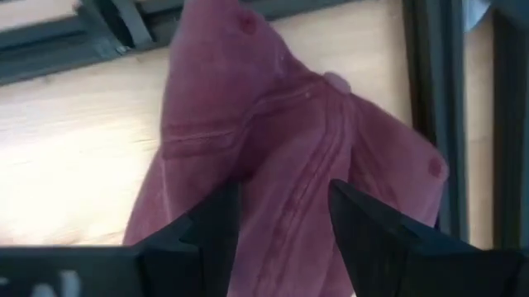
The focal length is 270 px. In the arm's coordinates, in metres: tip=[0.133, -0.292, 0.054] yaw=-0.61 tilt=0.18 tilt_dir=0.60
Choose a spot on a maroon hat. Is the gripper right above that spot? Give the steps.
Maroon hat: pixel (281, 141)
Going straight down, the gripper lands at: (282, 177)
Gap right in the image ≈ -0.001 m
Gap up in the image ≈ 0.017 m
Image right, in the arm's axes = (cos(yaw), sin(yaw)) = (cos(-0.61), sin(-0.61)) = (0.820, -0.573)
Image up, in the arm's axes = (-sin(yaw), cos(yaw)) = (0.573, 0.820)
Move = gap right · image right + gap up · image up = -0.001 · (0.820, -0.573) + 0.017 · (0.573, 0.820) = (0.009, 0.015) m
New position = tip + move = (0.133, -0.292) + (0.009, 0.015) = (0.142, -0.277) m
Distance to move = √(0.009² + 0.015²) = 0.017 m
Lined up (within 0.02 m)? 0.017 < 0.02, so yes
